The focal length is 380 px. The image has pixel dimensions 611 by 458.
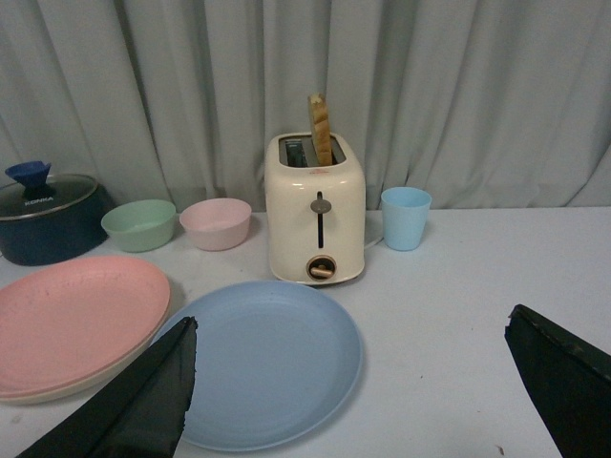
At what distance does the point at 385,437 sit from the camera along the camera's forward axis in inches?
13.48

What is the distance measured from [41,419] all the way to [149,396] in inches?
15.65

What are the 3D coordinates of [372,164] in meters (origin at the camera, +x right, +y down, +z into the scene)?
(0.116, -0.120, 0.663)

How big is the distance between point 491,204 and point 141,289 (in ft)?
2.04

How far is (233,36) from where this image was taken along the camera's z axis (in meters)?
0.54

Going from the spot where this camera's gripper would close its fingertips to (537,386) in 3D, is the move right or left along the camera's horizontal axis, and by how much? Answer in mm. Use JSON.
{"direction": "right", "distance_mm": 46}

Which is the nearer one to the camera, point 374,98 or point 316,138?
point 316,138

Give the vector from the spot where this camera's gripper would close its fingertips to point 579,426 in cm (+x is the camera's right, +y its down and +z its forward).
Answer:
(4.8, 1.7, -2.3)

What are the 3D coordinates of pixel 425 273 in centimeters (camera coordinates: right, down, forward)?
(17.4, 5.8, 55.5)

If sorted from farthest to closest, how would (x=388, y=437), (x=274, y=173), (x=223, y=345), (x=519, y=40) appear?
(x=519, y=40), (x=274, y=173), (x=223, y=345), (x=388, y=437)

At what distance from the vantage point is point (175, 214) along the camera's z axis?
2.097ft

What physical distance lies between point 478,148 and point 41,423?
703 mm

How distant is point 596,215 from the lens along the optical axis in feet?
2.27

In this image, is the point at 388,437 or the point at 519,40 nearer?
the point at 388,437

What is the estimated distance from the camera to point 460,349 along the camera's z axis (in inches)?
16.89

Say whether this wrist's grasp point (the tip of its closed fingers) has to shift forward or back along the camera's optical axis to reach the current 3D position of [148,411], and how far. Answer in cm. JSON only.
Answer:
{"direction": "back", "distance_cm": 2.6}

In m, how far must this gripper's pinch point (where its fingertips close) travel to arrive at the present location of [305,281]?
0.41

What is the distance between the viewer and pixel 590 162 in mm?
666

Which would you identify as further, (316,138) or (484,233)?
(484,233)

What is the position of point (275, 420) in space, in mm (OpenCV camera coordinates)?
(-29, 175, 354)

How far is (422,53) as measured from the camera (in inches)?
21.67

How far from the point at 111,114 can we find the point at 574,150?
78.1 cm

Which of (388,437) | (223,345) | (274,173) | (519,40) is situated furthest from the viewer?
(519,40)

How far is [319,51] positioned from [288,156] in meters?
0.17

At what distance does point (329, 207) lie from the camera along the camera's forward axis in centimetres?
44.5

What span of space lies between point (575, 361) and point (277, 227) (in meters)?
0.42

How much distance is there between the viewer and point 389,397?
0.38 meters
